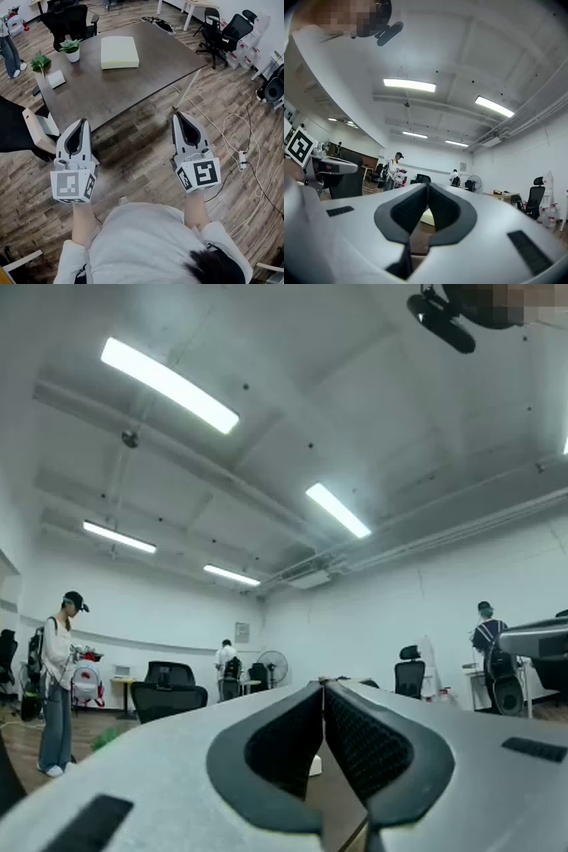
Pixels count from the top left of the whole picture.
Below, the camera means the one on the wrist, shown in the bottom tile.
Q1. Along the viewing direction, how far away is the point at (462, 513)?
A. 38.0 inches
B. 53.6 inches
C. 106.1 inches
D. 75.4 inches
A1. C

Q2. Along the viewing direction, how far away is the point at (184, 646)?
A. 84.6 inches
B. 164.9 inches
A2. B

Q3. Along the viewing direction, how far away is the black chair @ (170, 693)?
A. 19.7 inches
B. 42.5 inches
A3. B

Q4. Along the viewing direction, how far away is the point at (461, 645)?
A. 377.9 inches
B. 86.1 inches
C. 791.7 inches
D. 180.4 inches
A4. B

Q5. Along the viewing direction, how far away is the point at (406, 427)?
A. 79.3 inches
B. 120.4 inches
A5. A

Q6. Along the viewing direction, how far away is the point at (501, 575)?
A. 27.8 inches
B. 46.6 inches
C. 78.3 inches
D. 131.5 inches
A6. C

